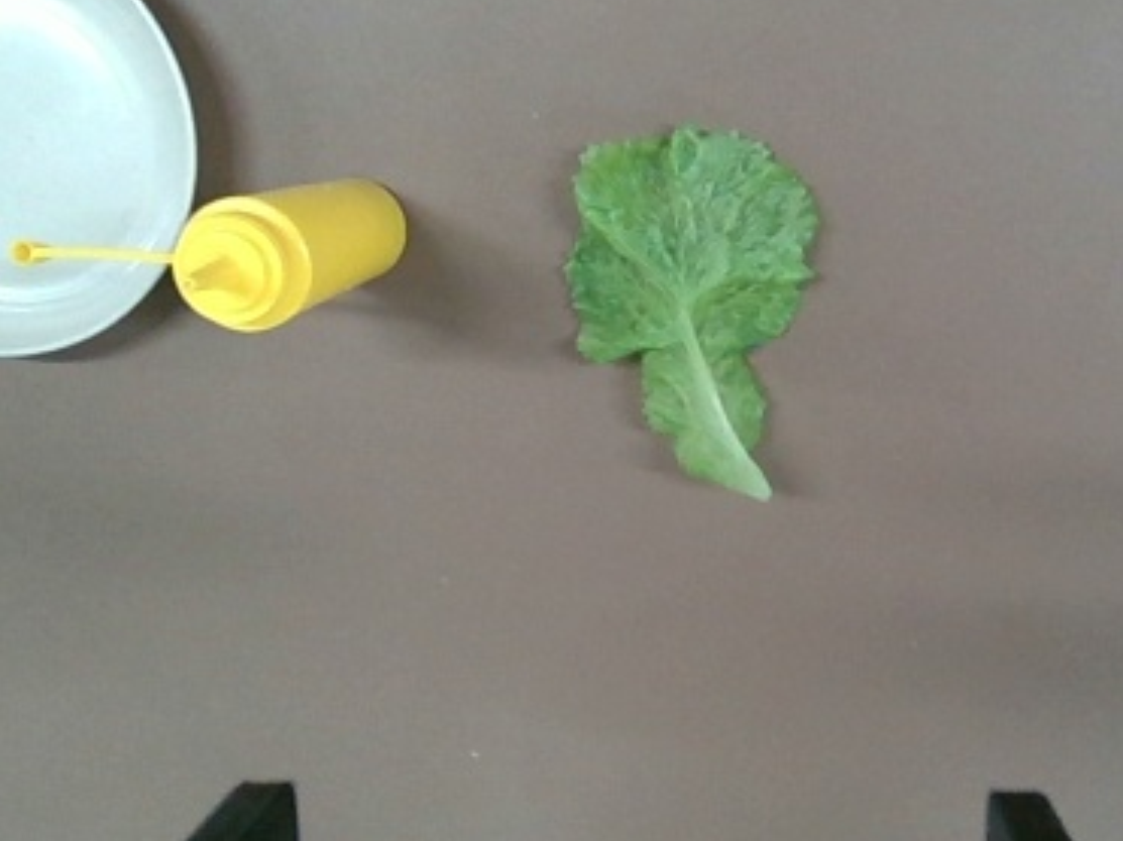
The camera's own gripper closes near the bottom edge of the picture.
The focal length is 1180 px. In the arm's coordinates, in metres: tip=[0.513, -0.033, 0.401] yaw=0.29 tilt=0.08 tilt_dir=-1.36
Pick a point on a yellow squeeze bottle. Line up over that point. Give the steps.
Yellow squeeze bottle: at (301, 249)
Spot straight below the gripper: (704, 366)
Error right in the image ≈ -0.140 m
Error up in the image ≈ 0.063 m
Image right, in the arm's axes = (cos(yaw), sin(yaw)) = (cos(0.29), sin(0.29)) = (0.958, 0.286)
Image up, in the arm's axes = (-sin(yaw), cos(yaw)) = (-0.286, 0.958)
Move = error right × image right + error up × image up = -0.140 × (0.958, 0.286) + 0.063 × (-0.286, 0.958) = (-0.152, 0.020) m
New position = tip + move = (0.513, -0.033) + (-0.152, 0.020) = (0.361, -0.013) m
Length of the move = √((-0.152)² + 0.020²) = 0.153 m
Lined up already (within 0.02 m)? 0.153 ≥ 0.02, so no
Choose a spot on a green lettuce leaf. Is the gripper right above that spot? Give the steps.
Green lettuce leaf: at (688, 267)
Spot straight below the gripper: (704, 366)
Error right in the image ≈ -0.006 m
Error up in the image ≈ 0.045 m
Image right, in the arm's axes = (cos(yaw), sin(yaw)) = (cos(0.29), sin(0.29)) = (0.958, 0.286)
Image up, in the arm's axes = (-sin(yaw), cos(yaw)) = (-0.286, 0.958)
Move = error right × image right + error up × image up = -0.006 × (0.958, 0.286) + 0.045 × (-0.286, 0.958) = (-0.019, 0.041) m
New position = tip + move = (0.513, -0.033) + (-0.019, 0.041) = (0.494, 0.008) m
Length of the move = √((-0.019)² + 0.041²) = 0.045 m
Lined up (within 0.02 m)? 0.045 ≥ 0.02, so no
